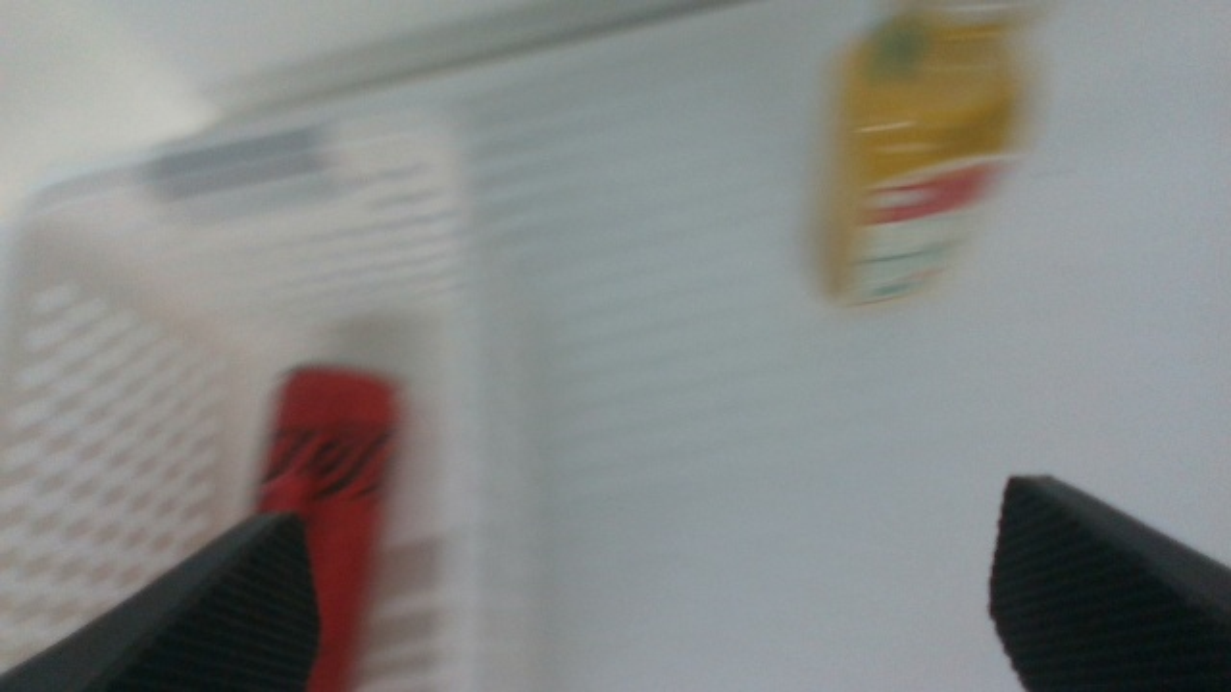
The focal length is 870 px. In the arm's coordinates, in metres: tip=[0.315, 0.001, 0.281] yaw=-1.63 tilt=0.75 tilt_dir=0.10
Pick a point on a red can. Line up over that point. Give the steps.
Red can: at (331, 502)
Where the gripper would land: (744, 631)
Gap right in the image ≈ -0.167 m
Gap up in the image ≈ 0.058 m
Image right, in the arm's axes = (cos(yaw), sin(yaw)) = (cos(-1.63), sin(-1.63)) = (-0.059, -0.998)
Image up, in the arm's axes = (-sin(yaw), cos(yaw)) = (0.998, -0.059)
Move = gap right · image right + gap up · image up = -0.167 · (-0.059, -0.998) + 0.058 · (0.998, -0.059) = (0.068, 0.163) m
New position = tip + move = (0.315, 0.001) + (0.068, 0.163) = (0.383, 0.164) m
Length of the move = √(0.068² + 0.163²) = 0.177 m
Lined up before moving (within 0.02 m)? 0.177 ≥ 0.02, so no
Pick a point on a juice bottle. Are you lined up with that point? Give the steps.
Juice bottle: at (924, 154)
Where the gripper would land: (744, 631)
Gap right in the image ≈ 0.081 m
Gap up in the image ≈ 0.144 m
Image right, in the arm's axes = (cos(yaw), sin(yaw)) = (cos(-1.63), sin(-1.63)) = (-0.059, -0.998)
Image up, in the arm's axes = (-sin(yaw), cos(yaw)) = (0.998, -0.059)
Move = gap right · image right + gap up · image up = 0.081 · (-0.059, -0.998) + 0.144 · (0.998, -0.059) = (0.139, -0.089) m
New position = tip + move = (0.315, 0.001) + (0.139, -0.089) = (0.454, -0.088) m
Length of the move = √(0.139² + (-0.089)²) = 0.165 m
Lined up (within 0.02 m)? 0.165 ≥ 0.02, so no
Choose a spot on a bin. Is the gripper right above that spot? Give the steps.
Bin: at (116, 387)
Where the gripper would land: (744, 631)
Gap right in the image ≈ -0.249 m
Gap up in the image ≈ 0.107 m
Image right, in the arm's axes = (cos(yaw), sin(yaw)) = (cos(-1.63), sin(-1.63)) = (-0.059, -0.998)
Image up, in the arm's axes = (-sin(yaw), cos(yaw)) = (0.998, -0.059)
Move = gap right · image right + gap up · image up = -0.249 · (-0.059, -0.998) + 0.107 · (0.998, -0.059) = (0.121, 0.242) m
New position = tip + move = (0.315, 0.001) + (0.121, 0.242) = (0.436, 0.243) m
Length of the move = √(0.121² + 0.242²) = 0.271 m
Lined up (within 0.02 m)? 0.271 ≥ 0.02, so no
